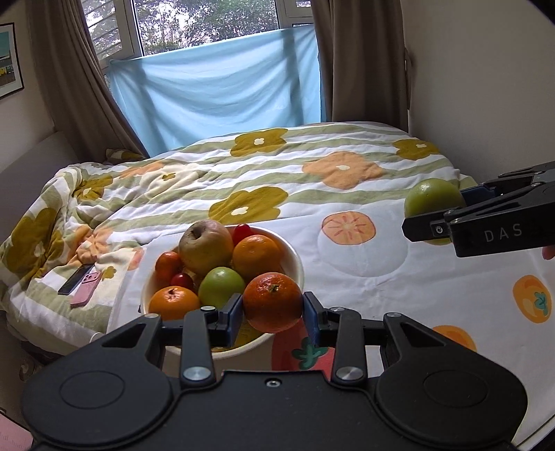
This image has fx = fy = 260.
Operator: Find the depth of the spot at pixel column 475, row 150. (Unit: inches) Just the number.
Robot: 32
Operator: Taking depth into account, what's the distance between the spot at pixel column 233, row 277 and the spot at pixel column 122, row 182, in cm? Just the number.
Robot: 103
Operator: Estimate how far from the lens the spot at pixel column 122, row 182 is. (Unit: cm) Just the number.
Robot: 102
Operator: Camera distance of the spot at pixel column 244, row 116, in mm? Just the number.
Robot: 1465
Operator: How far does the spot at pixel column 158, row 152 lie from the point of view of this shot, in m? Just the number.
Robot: 1.54
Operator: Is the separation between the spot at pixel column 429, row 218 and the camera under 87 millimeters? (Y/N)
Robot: N
